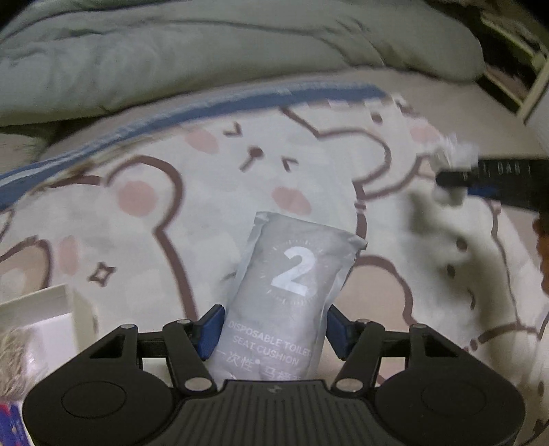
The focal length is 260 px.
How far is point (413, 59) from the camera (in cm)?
52.4
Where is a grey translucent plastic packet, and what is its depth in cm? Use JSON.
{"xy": [294, 267], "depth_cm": 13.7}
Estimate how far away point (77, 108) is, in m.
0.295
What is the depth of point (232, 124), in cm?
29.5
